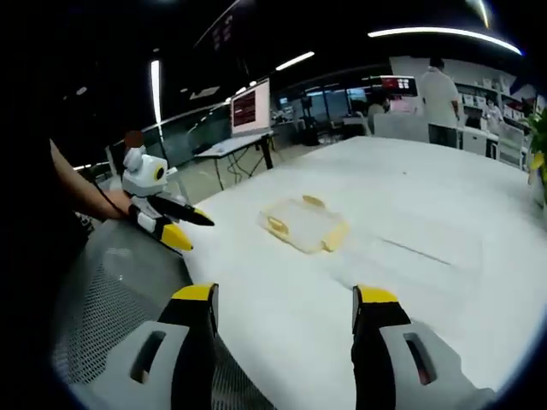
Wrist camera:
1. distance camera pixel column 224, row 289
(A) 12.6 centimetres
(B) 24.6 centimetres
B
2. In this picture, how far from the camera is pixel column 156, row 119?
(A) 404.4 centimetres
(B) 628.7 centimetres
A
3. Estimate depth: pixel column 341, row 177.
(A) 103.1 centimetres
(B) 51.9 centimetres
B
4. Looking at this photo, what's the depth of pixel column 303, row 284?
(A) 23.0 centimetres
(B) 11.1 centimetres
A
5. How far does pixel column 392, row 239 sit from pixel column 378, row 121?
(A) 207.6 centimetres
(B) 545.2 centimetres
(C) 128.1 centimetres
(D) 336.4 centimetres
C
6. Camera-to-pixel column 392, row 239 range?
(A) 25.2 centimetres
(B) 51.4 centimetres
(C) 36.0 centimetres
A
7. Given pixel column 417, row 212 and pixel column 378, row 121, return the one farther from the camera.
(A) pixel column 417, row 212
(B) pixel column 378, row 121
B
